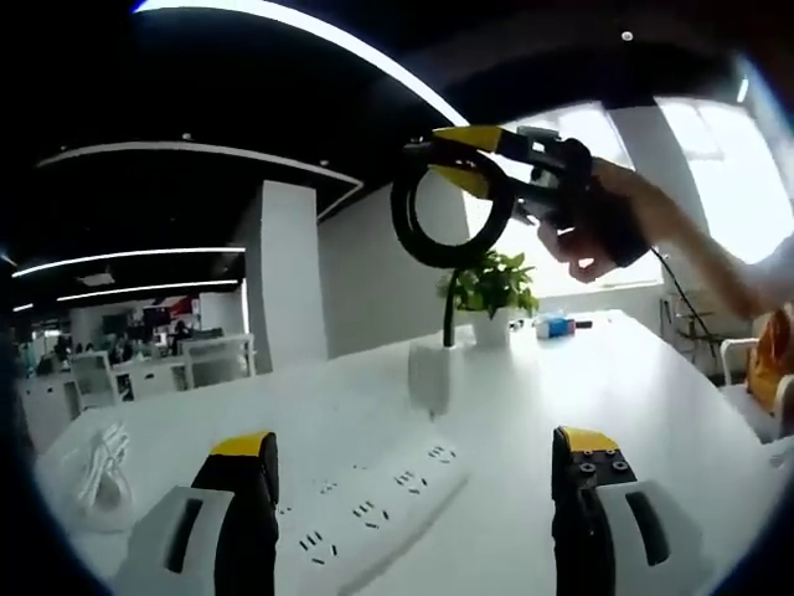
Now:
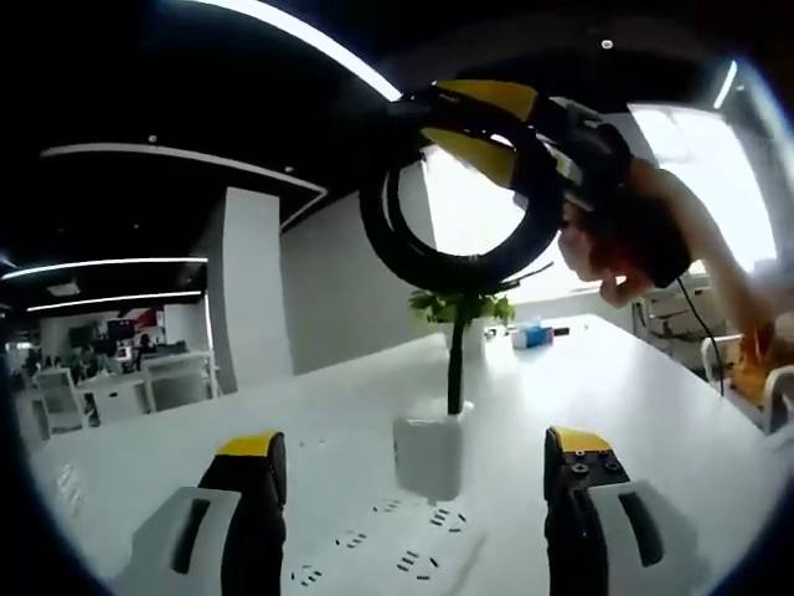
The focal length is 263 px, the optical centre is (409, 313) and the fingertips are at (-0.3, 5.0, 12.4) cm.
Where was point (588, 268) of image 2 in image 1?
[558, 255]
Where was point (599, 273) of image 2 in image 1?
[566, 258]
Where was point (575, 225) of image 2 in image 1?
[545, 221]
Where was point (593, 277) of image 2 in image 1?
[563, 262]
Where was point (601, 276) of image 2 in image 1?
[567, 260]
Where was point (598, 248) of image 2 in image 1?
[567, 239]
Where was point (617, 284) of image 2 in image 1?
[581, 266]
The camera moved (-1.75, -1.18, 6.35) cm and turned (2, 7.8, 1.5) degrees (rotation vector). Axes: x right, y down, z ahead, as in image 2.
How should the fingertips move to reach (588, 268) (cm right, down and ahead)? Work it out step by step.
In image 1: (558, 255)
Lens distortion: too large to triangulate
Estimated depth ≈ 13.8 cm
Right of the camera ≈ 11.5 cm
Down from the camera ≈ -2.8 cm
From the fingertips = (right, down, depth) − fingertips = (11.5, -2.8, 13.8) − (-0.3, 5.0, 12.4) = (11.8, -7.8, 1.4) cm
Would the fingertips close on that exact spot? no
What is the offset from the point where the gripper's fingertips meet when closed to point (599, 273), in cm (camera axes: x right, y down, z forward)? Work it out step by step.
In image 1: (566, 258)
Lens distortion: too large to triangulate
Estimated depth ≈ 13.5 cm
Right of the camera ≈ 12.2 cm
Down from the camera ≈ -2.5 cm
From the fingertips = (right, down, depth) − fingertips = (12.2, -2.5, 13.5) − (-0.3, 5.0, 12.4) = (12.5, -7.5, 1.1) cm
Would the fingertips close on that exact spot? no
